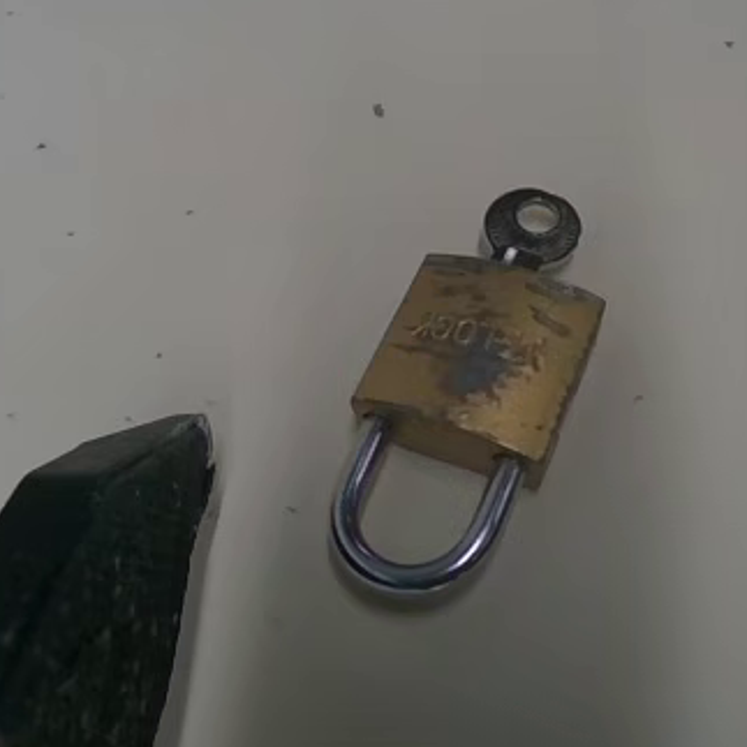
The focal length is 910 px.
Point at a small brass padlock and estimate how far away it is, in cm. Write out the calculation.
Location: (482, 357)
Endpoints: (376, 352), (557, 432)
Size in the image = √((557 − 376)² + (432 − 352)²) = 198 px
True size ≈ 2.2 cm
Depth = focal length × true size / size in the image = 910 × 2.2 / 198 = 10.1 cm
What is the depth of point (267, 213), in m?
0.127
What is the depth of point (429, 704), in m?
0.093
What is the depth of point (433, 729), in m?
0.091
